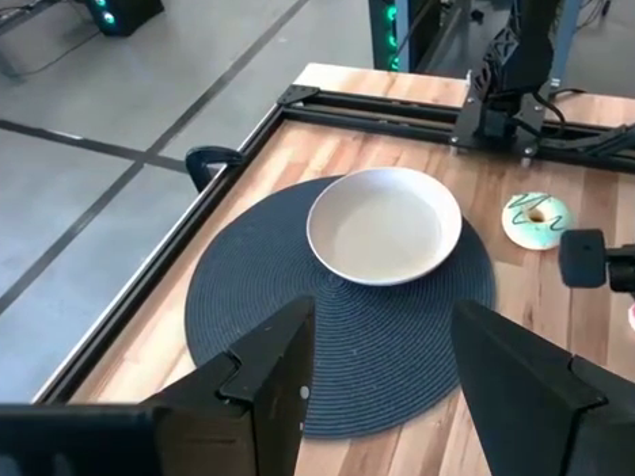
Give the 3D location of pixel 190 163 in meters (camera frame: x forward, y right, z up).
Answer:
(0.723, -0.201, 0.119)

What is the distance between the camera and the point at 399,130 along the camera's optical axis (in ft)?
2.38

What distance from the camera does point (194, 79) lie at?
2.73 m

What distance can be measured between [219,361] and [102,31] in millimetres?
3971

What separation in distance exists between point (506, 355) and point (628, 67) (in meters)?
2.81

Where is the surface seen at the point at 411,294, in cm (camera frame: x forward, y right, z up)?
(52.5, 11.5, -6.9)

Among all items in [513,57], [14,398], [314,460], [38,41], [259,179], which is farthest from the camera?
[38,41]

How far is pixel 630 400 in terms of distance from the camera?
0.06 metres

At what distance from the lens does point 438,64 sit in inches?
89.03

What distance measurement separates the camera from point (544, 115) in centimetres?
65.1

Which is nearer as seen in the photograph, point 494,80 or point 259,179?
point 494,80

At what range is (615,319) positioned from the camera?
46.3 centimetres

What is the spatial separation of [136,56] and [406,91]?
282.2 cm

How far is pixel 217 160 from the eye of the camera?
71.5 cm

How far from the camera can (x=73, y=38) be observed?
10.965 feet

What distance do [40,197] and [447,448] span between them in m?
2.29

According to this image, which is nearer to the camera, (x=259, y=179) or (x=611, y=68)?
(x=259, y=179)

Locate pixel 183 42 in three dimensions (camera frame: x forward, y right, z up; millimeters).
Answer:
(3094, -909, 1340)

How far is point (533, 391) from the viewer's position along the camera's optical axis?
0.221ft

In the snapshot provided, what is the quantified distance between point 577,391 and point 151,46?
354.9cm

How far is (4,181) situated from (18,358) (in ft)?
3.73

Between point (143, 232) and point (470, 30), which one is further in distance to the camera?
point (470, 30)

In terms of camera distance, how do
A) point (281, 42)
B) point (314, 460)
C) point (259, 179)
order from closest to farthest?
point (314, 460), point (259, 179), point (281, 42)
